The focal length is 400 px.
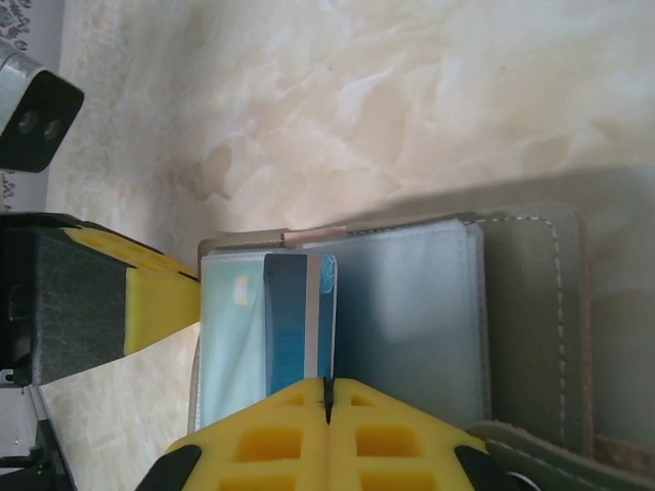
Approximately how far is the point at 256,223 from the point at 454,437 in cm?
12.0

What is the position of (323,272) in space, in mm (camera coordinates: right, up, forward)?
(-1, -6, 112)

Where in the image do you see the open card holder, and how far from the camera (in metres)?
[527, 327], 0.084 metres

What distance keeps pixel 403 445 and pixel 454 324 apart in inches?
1.22

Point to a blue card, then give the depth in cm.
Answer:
(297, 317), 12.0 cm

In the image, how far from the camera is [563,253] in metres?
0.081

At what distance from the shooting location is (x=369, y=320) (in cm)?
10.8

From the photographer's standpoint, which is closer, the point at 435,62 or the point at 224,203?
the point at 435,62

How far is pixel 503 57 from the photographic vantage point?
3.66 inches

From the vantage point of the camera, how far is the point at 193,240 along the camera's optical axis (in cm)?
20.8

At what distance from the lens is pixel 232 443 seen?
0.065 m

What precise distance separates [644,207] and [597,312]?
0.069ft

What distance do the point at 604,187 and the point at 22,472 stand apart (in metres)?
0.522

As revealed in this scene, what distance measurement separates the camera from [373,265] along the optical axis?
4.24 inches

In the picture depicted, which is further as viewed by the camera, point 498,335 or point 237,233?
point 237,233

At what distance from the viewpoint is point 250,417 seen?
2.84 inches

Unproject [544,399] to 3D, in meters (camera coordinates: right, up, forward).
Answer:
(0.044, -0.030, 0.081)

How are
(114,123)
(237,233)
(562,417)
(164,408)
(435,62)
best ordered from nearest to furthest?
(562,417) < (435,62) < (237,233) < (164,408) < (114,123)

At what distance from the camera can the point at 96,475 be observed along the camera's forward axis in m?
0.313
